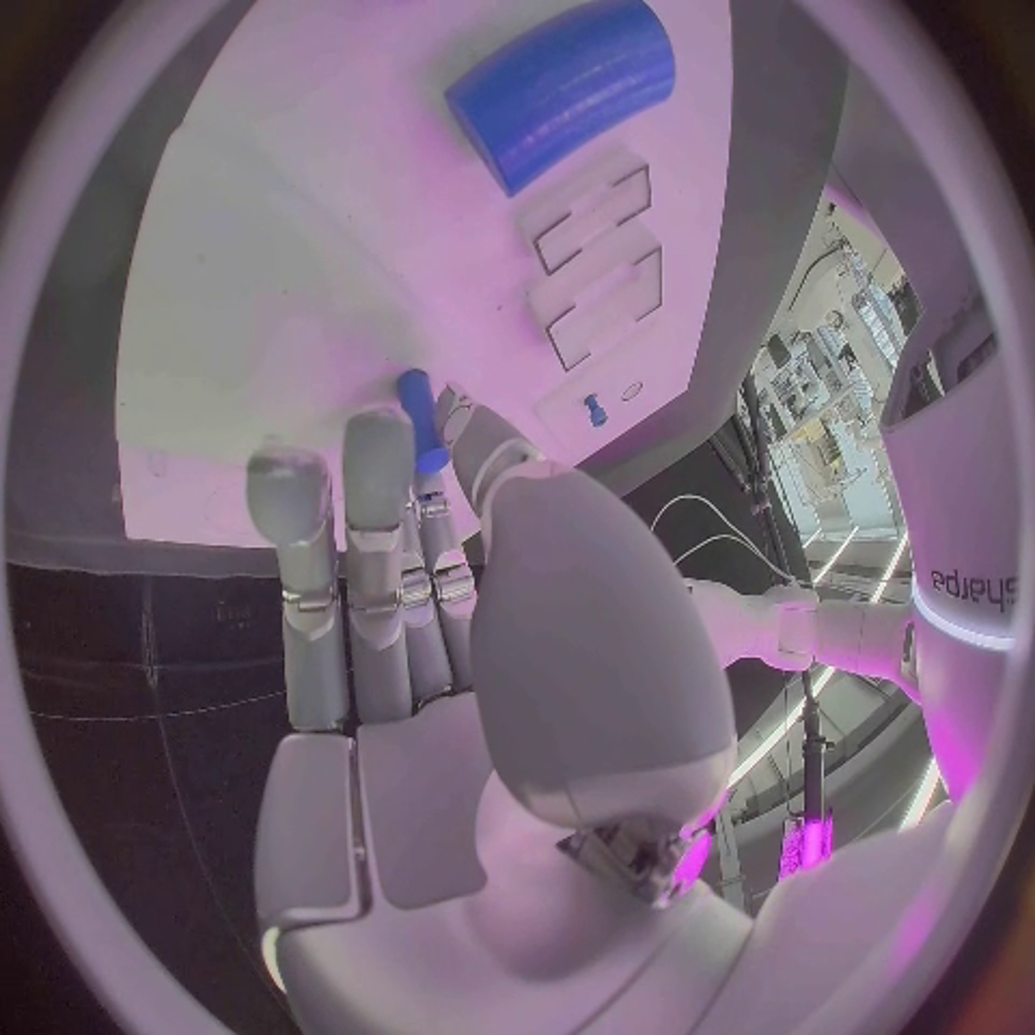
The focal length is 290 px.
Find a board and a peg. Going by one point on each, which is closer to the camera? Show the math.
Board: at (302, 283), depth ≈ 7.9 cm
Peg: at (421, 417), depth ≈ 12.3 cm
Depths: 7.9 < 12.3
Closer: board
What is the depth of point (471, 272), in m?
0.109
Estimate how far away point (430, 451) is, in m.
0.122
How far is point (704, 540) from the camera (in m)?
0.632
